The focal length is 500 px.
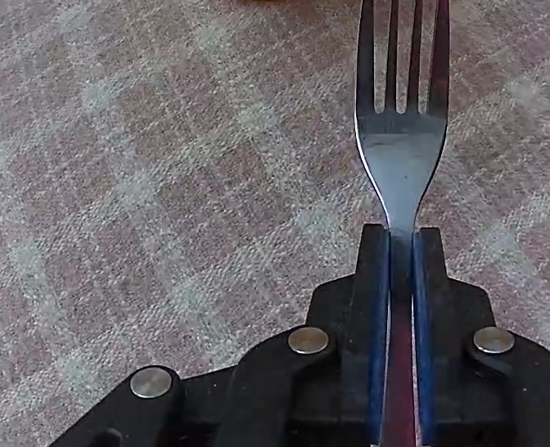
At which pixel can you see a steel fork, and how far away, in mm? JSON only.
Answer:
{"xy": [403, 153], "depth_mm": 128}

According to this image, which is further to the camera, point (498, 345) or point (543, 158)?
point (543, 158)

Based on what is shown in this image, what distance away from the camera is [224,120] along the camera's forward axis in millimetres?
170

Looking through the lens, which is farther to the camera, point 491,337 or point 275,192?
point 275,192

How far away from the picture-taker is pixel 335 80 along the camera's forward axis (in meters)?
0.17

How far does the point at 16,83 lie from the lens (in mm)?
174

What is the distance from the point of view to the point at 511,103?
0.17 metres

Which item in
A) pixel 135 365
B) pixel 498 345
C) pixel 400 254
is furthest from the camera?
pixel 135 365

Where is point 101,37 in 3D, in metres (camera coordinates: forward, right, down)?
(0.178, -0.070, -0.066)

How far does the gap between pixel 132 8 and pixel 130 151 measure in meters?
0.06

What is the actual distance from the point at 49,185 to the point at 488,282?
15.2 centimetres

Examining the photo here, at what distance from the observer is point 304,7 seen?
0.18m

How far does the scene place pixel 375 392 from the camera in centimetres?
7.7

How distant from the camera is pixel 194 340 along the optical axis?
15.5 centimetres

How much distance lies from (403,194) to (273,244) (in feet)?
0.17

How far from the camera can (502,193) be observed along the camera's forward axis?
0.16m

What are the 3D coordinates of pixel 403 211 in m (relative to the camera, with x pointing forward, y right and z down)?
(0.121, 0.031, -0.003)
